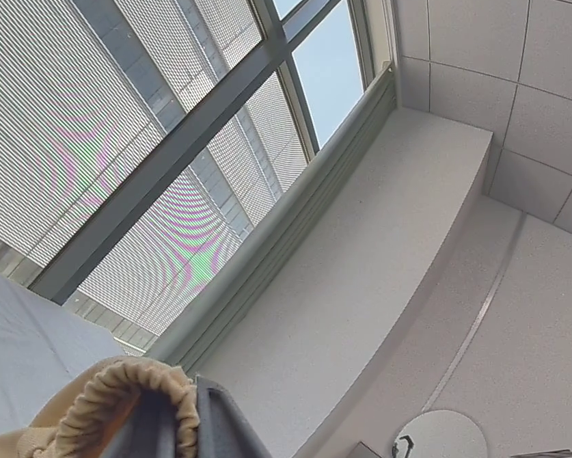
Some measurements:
How far is the point at 400,120 from where the picture was taken, in metres? Reply in plain English. -> The camera is separated from the point at 400,120 by 2.81 metres.
Say how far the point at 277,392 is from the point at 400,120. (in metres) Reply in plain English. -> The point at 277,392 and the point at 400,120 sit about 2.17 metres from each other.
Judge whether the point at 277,392 lies more than 0.8 metres away from the camera. Reply YES or NO. -> YES.
Report the depth value at the point at 226,312. (in metres) Reply in plain English. -> The point at 226,312 is at a depth of 1.99 metres.
